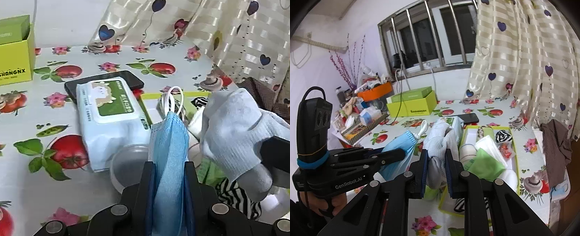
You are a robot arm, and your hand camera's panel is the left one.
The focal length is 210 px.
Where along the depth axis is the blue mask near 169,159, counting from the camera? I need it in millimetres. 108 mm
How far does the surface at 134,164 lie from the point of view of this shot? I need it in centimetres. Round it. 23 cm
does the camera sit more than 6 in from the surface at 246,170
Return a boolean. False
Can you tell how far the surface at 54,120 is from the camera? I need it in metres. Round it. 0.34 m
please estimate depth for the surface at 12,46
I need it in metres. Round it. 0.36 m
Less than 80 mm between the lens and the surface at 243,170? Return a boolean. False
